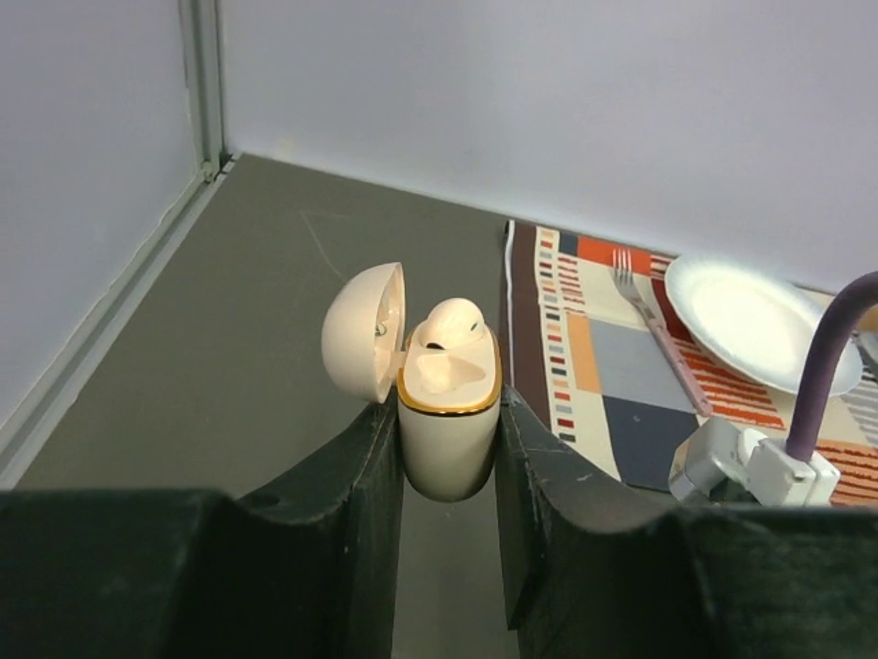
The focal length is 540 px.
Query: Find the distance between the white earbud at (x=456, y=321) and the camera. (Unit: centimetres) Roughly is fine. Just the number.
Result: 13
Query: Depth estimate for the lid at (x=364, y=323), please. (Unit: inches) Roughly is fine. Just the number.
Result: 4
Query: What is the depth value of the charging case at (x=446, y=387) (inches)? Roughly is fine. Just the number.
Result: 5
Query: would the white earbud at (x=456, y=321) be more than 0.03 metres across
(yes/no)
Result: No.
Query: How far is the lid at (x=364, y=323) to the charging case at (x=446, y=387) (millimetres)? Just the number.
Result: 23
